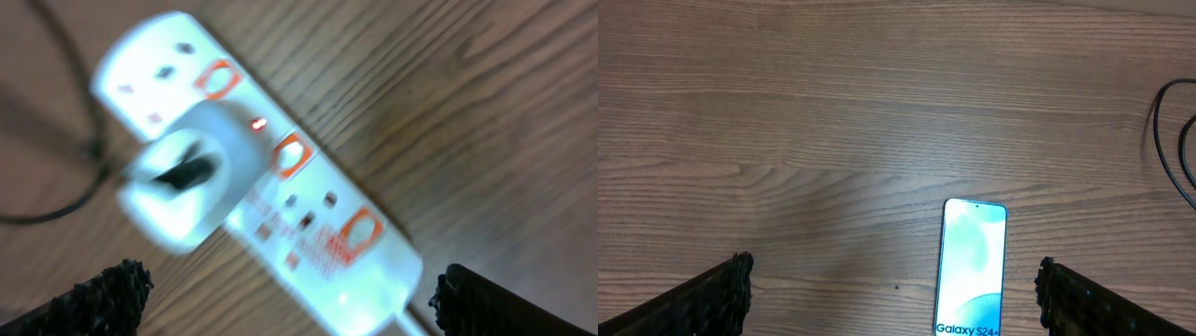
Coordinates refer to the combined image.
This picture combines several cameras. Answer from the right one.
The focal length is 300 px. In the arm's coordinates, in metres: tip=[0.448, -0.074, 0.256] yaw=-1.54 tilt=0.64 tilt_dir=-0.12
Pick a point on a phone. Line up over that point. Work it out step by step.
Phone: at (970, 271)
Where the gripper would land: (872, 237)
Error right in the image ≈ 0.112 m
Error up in the image ≈ -0.037 m
Image right, in the arm's axes = (cos(yaw), sin(yaw)) = (cos(-1.54), sin(-1.54)) = (0.031, -1.000)
Image up, in the arm's axes = (-sin(yaw), cos(yaw)) = (1.000, 0.031)
Move = error right × image right + error up × image up = 0.112 × (0.031, -1.000) + (-0.037) × (1.000, 0.031) = (-0.034, -0.113) m
Target = tip + move = (0.448, -0.074) + (-0.034, -0.113) = (0.414, -0.187) m
Length of the move = √((-0.034)² + (-0.113)²) = 0.118 m
Already lined up (within 0.02 m)? 0.118 ≥ 0.02, so no
